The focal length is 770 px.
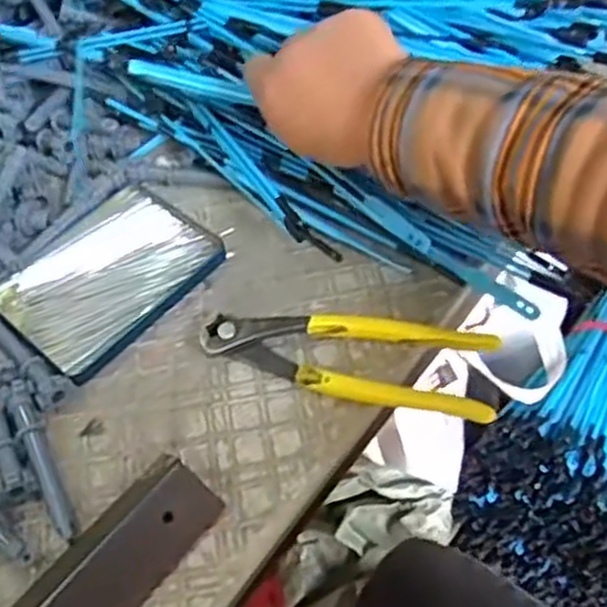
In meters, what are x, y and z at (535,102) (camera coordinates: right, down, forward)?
(0.101, -0.087, 0.336)

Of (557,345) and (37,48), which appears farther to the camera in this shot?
(557,345)

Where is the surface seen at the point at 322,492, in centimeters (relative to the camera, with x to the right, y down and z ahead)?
(1.0, 9.8, 40.3)

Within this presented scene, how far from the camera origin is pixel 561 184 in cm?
32.1

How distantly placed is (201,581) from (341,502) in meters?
0.639

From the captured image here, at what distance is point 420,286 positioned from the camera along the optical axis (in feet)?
1.540

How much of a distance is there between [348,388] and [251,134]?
7.53 inches

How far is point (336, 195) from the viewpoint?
482 millimetres

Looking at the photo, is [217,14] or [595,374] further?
[595,374]

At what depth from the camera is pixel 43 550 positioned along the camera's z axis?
15.39 inches

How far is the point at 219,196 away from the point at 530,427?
44.1 centimetres

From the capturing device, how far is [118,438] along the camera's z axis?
0.430 m

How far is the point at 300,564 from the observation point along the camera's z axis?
1038mm

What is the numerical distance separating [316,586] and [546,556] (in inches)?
11.82

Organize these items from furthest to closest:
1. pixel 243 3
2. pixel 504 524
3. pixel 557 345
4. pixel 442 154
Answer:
pixel 504 524, pixel 557 345, pixel 243 3, pixel 442 154

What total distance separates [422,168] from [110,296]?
0.221 m

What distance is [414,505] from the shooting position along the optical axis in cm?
96.1

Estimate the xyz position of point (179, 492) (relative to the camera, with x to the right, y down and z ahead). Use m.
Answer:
(-0.062, 0.094, 0.386)

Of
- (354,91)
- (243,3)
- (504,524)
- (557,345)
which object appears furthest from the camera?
(504,524)

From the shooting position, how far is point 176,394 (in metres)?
0.439

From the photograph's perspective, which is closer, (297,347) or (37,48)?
(297,347)

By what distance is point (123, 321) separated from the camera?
18.61 inches
